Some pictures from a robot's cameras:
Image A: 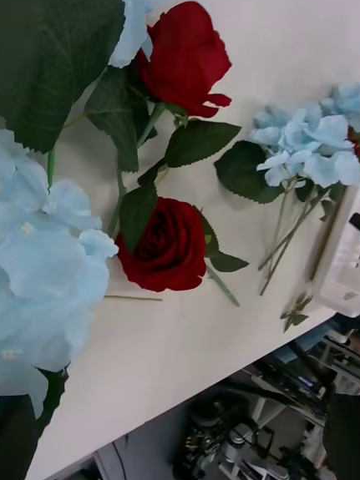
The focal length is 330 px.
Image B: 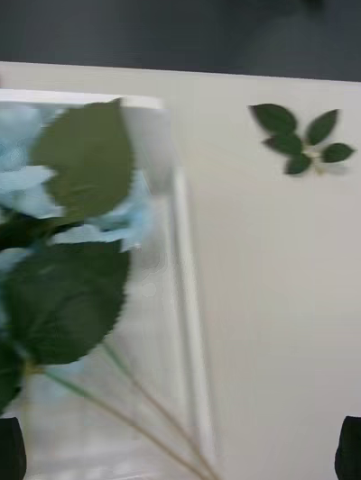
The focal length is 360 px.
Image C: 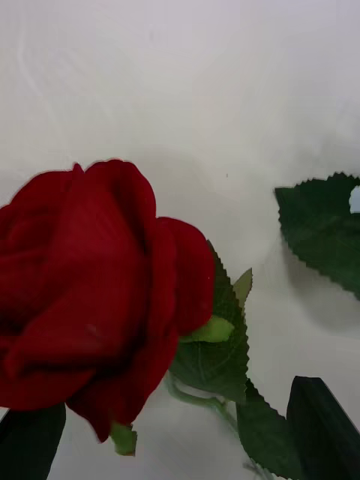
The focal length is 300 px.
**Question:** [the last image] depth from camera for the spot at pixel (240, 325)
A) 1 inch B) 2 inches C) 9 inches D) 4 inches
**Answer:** D) 4 inches

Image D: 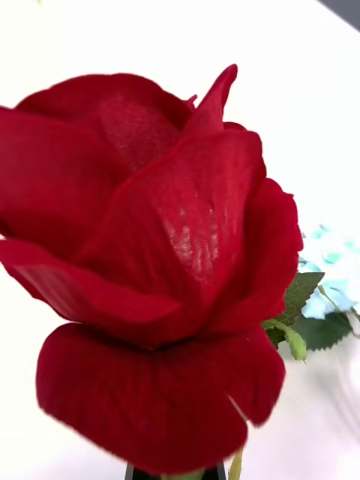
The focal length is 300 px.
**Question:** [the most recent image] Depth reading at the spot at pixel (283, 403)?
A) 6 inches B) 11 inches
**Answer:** B) 11 inches

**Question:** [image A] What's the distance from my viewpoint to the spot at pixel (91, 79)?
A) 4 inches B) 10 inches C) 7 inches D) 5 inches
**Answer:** C) 7 inches

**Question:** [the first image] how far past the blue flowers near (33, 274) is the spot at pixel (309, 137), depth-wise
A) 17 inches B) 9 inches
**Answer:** B) 9 inches

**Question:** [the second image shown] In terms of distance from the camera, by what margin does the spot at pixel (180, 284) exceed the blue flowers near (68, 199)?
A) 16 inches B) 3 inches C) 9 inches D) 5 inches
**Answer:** B) 3 inches

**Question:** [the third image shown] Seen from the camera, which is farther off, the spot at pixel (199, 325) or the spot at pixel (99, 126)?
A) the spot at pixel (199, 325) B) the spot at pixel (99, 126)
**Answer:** B) the spot at pixel (99, 126)

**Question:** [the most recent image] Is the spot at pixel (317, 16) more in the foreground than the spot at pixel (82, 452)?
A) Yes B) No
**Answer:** B) No

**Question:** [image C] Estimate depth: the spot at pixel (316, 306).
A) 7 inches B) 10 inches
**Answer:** A) 7 inches

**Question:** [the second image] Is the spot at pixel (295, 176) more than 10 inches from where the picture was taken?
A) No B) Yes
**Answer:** B) Yes

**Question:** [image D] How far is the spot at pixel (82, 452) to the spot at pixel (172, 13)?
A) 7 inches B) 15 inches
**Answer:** B) 15 inches

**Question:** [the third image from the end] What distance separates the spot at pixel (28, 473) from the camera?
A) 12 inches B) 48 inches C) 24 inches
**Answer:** A) 12 inches

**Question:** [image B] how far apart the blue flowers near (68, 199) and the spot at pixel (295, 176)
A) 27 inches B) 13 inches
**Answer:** B) 13 inches

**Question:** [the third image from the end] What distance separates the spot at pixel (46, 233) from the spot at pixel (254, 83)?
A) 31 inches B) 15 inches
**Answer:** B) 15 inches

